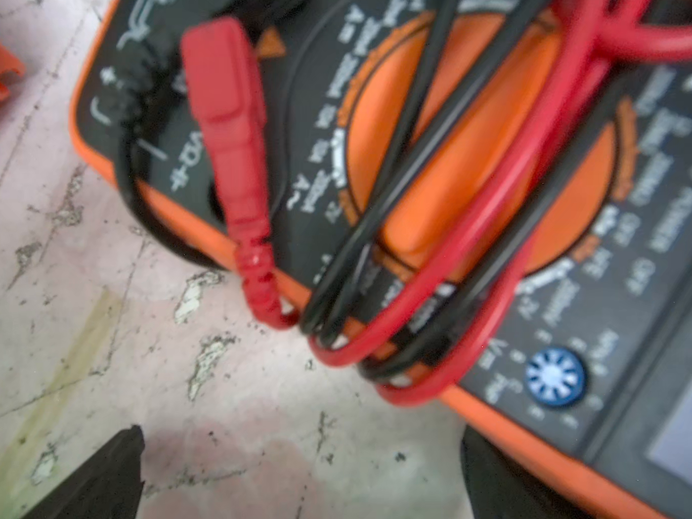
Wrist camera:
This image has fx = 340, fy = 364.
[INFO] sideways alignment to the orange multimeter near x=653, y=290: 5.4 cm to the right
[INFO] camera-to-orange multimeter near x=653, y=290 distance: 5.3 cm
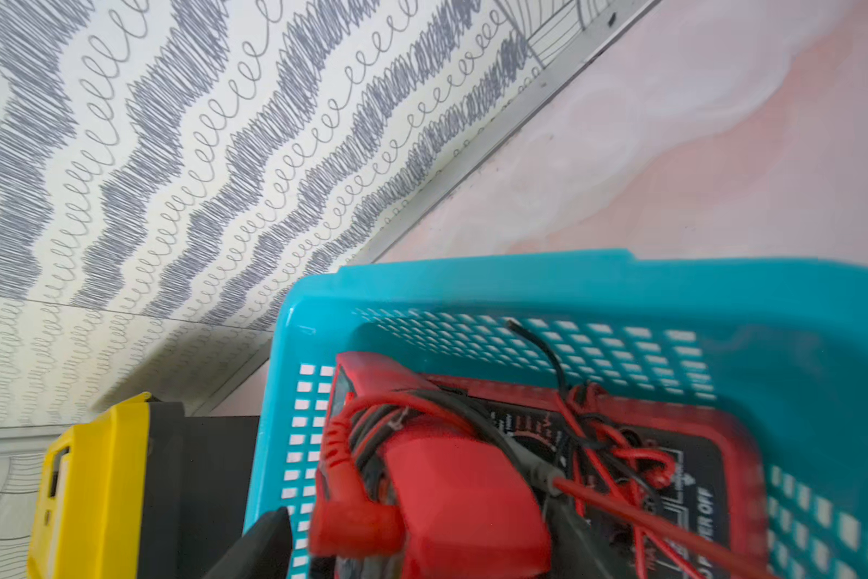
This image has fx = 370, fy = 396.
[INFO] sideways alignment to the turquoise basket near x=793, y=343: 8.6 cm to the right
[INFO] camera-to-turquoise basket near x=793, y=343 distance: 8.3 cm
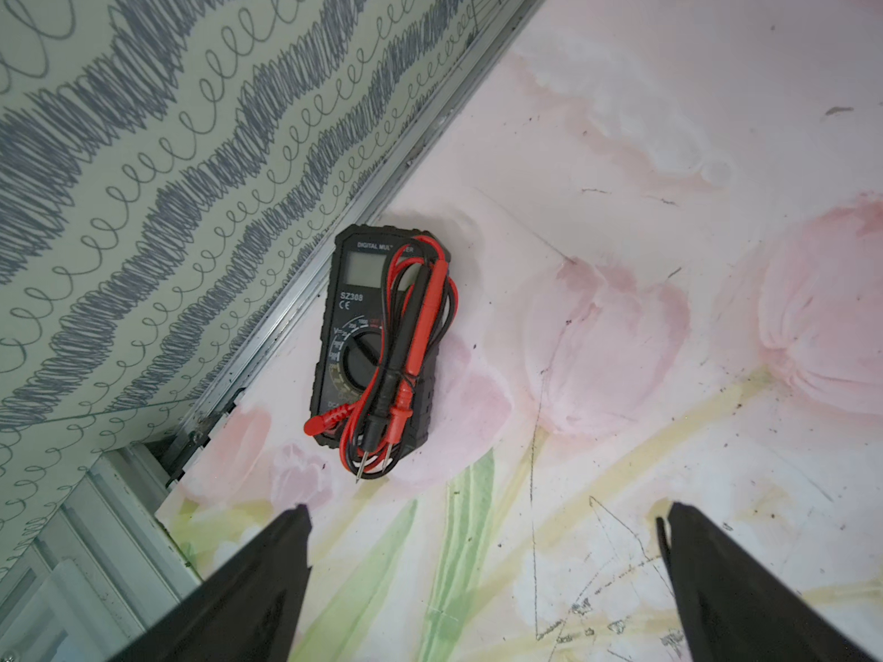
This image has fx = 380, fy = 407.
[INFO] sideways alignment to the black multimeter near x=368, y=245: 6.9 cm to the left
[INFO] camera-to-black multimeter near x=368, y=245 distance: 21.4 cm
